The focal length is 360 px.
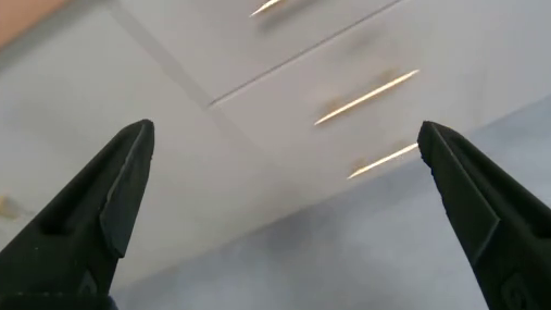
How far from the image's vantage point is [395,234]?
86.2 cm

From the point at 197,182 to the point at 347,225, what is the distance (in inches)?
17.55

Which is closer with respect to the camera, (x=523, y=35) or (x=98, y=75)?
(x=98, y=75)

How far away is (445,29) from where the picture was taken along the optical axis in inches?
21.23

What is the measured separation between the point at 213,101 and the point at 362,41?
0.752 ft

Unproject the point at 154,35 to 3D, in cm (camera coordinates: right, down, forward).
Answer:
(-13.7, -13.5, 39.2)

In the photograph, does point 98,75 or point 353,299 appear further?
point 353,299

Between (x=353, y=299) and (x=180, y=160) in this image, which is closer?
(x=180, y=160)

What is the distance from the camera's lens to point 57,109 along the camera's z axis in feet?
1.398

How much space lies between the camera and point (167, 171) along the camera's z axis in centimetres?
58.3

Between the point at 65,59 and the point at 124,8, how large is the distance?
91 millimetres

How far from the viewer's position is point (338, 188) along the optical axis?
0.823 metres

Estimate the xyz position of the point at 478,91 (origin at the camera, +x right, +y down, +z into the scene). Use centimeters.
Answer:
(39.6, -12.4, 70.3)

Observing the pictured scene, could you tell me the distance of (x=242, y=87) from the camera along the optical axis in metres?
0.497

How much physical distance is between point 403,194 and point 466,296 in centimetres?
24.9

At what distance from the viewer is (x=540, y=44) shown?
64.3 centimetres

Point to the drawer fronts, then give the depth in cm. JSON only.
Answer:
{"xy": [352, 63], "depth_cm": 53.8}

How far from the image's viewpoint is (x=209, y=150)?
572mm
